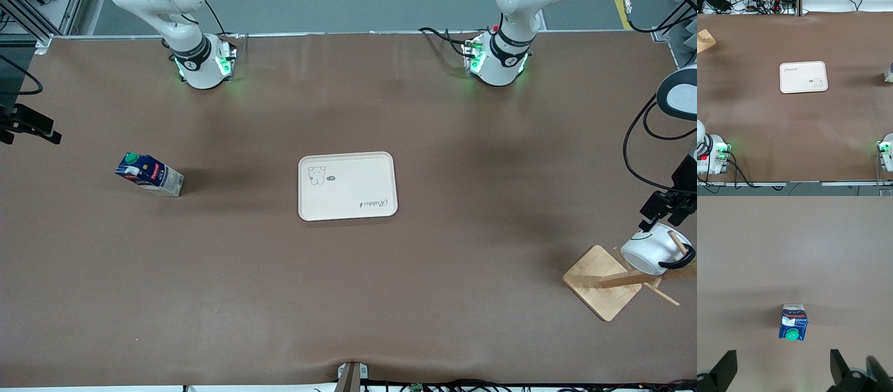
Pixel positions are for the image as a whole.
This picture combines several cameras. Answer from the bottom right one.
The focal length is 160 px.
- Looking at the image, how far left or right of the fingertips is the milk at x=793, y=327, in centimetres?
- Right by 1.1 centimetres.
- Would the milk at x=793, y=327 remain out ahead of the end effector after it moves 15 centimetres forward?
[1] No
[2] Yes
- 2
